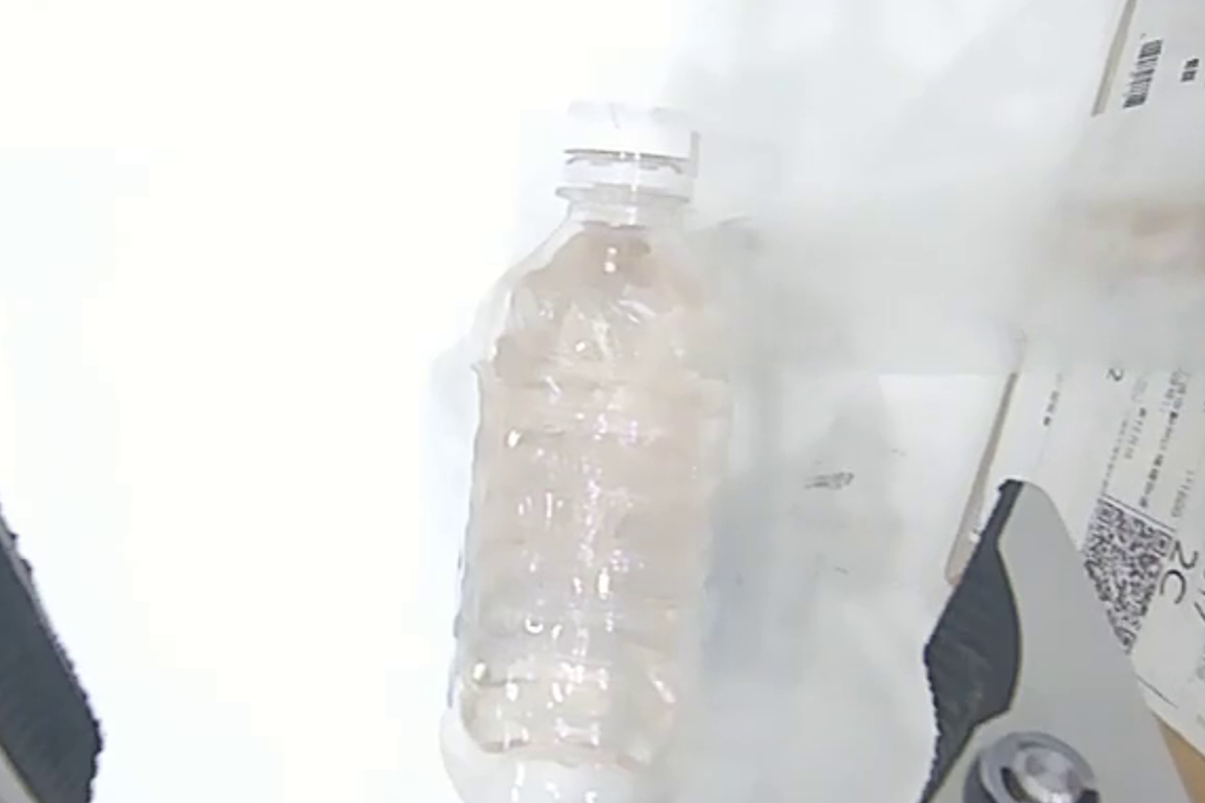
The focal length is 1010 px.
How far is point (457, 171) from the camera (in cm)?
27.1
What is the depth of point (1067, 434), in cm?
24.3
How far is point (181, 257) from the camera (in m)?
0.282
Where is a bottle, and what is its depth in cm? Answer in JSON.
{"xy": [598, 459], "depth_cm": 22.8}
